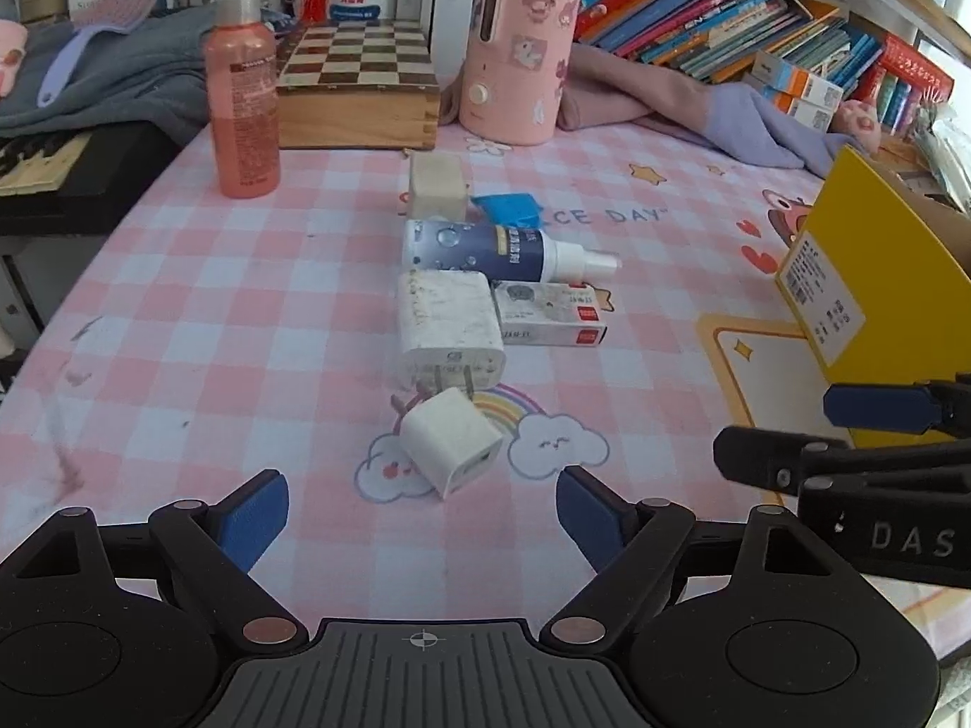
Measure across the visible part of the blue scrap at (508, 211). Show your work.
Real size ~ 3.4 cm
Edges: (483, 211), (541, 211)
Apparent size = 541 - 483 = 58 px
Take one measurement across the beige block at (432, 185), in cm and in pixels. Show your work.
Real size ~ 3.2 cm
Edges: (409, 184), (468, 187)
Apparent size = sqrt((468 - 409)**2 + (187 - 184)**2) = 59 px
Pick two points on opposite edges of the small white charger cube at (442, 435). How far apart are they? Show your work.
Real size ~ 3.1 cm
Edges: (411, 461), (476, 407)
Apparent size = sqrt((476 - 411)**2 + (461 - 407)**2) = 85 px
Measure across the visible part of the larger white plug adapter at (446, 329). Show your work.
Real size ~ 4.3 cm
Edges: (399, 331), (500, 327)
Apparent size = sqrt((500 - 399)**2 + (331 - 327)**2) = 101 px
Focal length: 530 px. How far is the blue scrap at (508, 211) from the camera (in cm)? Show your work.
Distance = focal length * real size / apparent size = 530 * 3.4 / 58 = 31.1 cm
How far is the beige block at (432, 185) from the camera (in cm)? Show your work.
Distance = focal length * real size / apparent size = 530 * 3.2 / 59 = 28.7 cm
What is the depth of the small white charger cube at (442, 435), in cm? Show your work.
Distance = focal length * real size / apparent size = 530 * 3.1 / 85 = 19.3 cm
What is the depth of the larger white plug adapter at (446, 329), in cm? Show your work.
Distance = focal length * real size / apparent size = 530 * 4.3 / 101 = 22.6 cm
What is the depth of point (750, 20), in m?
0.50
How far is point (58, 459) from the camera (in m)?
0.18
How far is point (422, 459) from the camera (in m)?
0.19
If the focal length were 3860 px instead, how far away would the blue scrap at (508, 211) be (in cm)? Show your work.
Distance = focal length * real size / apparent size = 3860 * 3.4 / 58 = 226.3 cm
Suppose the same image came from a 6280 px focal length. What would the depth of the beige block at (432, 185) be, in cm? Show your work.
Distance = focal length * real size / apparent size = 6280 * 3.2 / 59 = 340.6 cm
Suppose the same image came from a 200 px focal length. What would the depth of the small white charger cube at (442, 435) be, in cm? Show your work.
Distance = focal length * real size / apparent size = 200 * 3.1 / 85 = 7.3 cm
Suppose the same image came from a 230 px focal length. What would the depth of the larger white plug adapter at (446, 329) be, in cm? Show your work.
Distance = focal length * real size / apparent size = 230 * 4.3 / 101 = 9.8 cm
